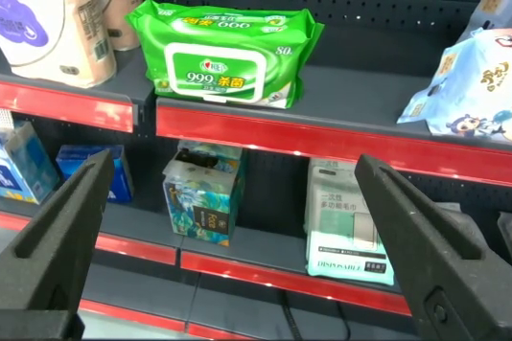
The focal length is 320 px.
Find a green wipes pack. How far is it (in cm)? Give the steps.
Location: (227, 54)
Edges: (143, 49), (305, 59)
Span in pixels = sqrt((305 - 143)**2 + (59 - 49)**2) = 162 px
True span ~ 18.6 cm
Depth = focal length * true span / span in pixels = 320 * 18.6 / 162 = 36.7 cm
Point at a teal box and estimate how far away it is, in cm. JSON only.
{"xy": [4, 152], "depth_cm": 64.4}
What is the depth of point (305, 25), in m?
0.34
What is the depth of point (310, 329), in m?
0.92
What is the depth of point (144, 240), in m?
0.69
